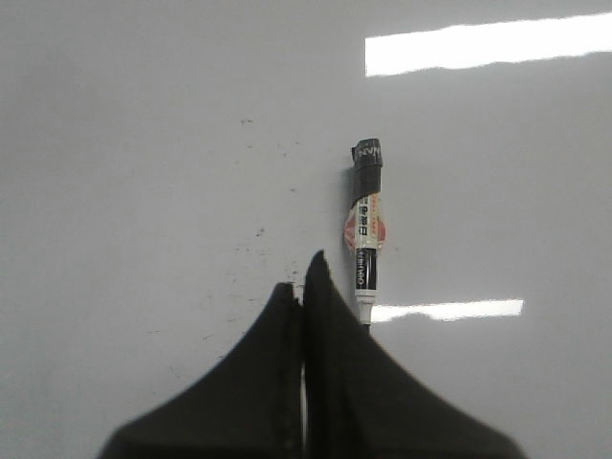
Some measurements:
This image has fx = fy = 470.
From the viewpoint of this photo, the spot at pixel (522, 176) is 0.356 m away.
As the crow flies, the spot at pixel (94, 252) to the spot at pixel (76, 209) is 0.038 m.
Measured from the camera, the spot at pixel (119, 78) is 0.390 m away.
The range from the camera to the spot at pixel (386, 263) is 0.343 m.
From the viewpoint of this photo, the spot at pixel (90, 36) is 0.401 m away.
